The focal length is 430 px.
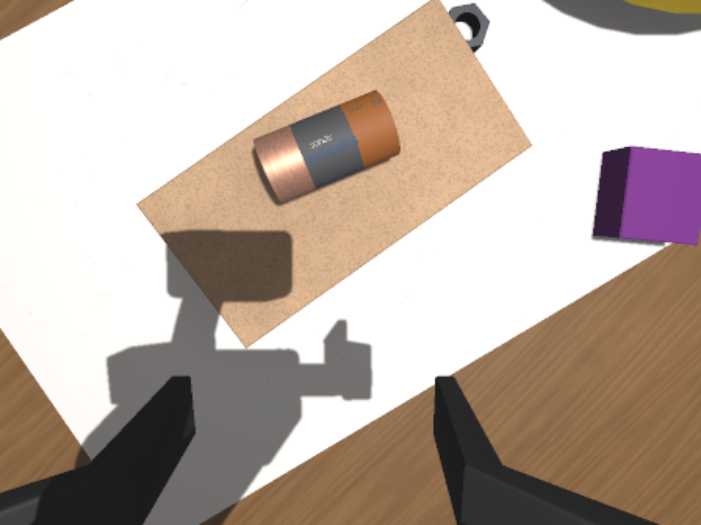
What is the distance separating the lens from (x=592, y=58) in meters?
0.21

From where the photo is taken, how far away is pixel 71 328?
20.8cm

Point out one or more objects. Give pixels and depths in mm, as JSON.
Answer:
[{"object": "battery", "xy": [327, 146], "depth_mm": 150}, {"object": "box", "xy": [355, 213], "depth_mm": 180}, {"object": "block", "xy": [651, 194], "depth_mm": 195}, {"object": "nut", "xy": [473, 22], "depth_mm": 197}]

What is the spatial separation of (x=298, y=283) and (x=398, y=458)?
11.3 centimetres

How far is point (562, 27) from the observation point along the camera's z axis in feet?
0.67

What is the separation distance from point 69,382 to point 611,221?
27.2cm

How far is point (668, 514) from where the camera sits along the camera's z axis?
0.786 feet

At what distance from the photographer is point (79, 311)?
20.8 cm

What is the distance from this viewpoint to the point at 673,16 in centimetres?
20.7

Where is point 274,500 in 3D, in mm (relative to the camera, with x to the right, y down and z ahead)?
(-38, 121, 225)

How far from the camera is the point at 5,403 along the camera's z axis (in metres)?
0.21

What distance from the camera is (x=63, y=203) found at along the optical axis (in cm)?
20.1

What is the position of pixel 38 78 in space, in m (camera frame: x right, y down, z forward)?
(-0.142, -0.084, 0.194)
